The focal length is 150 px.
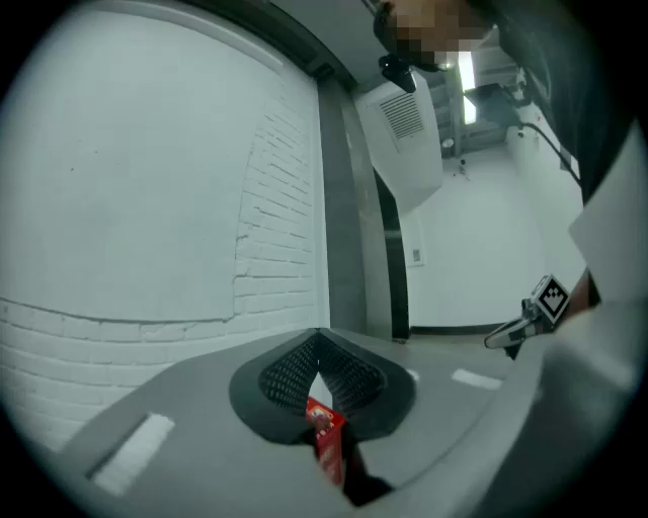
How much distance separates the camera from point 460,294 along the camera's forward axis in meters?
3.225

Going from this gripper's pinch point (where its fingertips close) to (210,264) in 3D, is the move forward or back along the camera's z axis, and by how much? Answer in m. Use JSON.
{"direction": "forward", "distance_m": 0.275}

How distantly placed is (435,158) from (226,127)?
3.871 m

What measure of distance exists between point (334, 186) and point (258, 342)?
886 millimetres

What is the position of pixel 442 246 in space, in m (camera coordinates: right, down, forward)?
(3.271, -0.312, 3.569)

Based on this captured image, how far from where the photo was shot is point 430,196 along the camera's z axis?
3785 millimetres

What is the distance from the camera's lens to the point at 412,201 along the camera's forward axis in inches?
159.94

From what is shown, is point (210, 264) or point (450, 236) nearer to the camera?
point (210, 264)

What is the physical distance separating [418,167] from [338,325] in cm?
383.0

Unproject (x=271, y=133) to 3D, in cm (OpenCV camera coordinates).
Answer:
(-26.5, -64.1, 63.3)

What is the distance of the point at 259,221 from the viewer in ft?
1.791

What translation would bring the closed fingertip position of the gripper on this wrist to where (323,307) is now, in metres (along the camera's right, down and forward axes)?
(-0.008, 0.194, 0.632)

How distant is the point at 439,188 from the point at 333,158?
14.972ft

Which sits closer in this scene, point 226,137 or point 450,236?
point 226,137

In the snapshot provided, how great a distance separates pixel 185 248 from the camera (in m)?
0.333

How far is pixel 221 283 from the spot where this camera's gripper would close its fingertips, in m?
0.429

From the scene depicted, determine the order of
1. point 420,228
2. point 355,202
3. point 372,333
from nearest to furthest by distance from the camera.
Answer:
point 372,333 < point 355,202 < point 420,228

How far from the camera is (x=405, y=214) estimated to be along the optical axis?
454.2cm

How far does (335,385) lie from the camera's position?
0.086m

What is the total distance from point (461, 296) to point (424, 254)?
5.083 ft

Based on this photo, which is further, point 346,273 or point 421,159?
point 421,159

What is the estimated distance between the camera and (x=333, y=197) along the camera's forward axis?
82.5 centimetres

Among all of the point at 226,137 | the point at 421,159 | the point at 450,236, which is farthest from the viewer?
the point at 450,236

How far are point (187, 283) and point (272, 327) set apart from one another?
1.055 ft

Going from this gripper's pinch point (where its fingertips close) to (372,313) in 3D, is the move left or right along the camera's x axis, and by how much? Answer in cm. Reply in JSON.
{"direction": "right", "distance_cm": 22.0}

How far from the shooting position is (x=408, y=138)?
209.7 cm

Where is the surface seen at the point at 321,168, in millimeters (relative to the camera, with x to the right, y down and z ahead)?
(-14, -607, 950)
